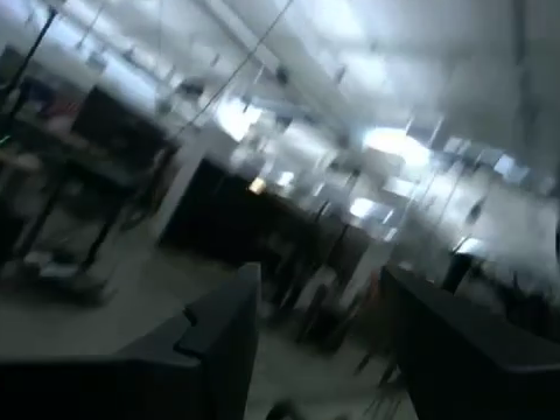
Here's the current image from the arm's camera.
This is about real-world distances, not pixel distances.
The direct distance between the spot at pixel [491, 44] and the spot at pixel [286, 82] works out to 1.86 meters.
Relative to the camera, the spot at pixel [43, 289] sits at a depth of 2.19 meters.
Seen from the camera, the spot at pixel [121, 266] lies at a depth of 2.82 meters.
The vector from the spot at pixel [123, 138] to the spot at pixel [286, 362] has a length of 2.02 meters.
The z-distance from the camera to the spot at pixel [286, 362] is 2.89 meters.
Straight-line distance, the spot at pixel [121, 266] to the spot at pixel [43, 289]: 0.66 meters.
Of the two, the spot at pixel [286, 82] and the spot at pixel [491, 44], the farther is the spot at pixel [286, 82].
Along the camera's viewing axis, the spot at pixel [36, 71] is 2.55 meters out.
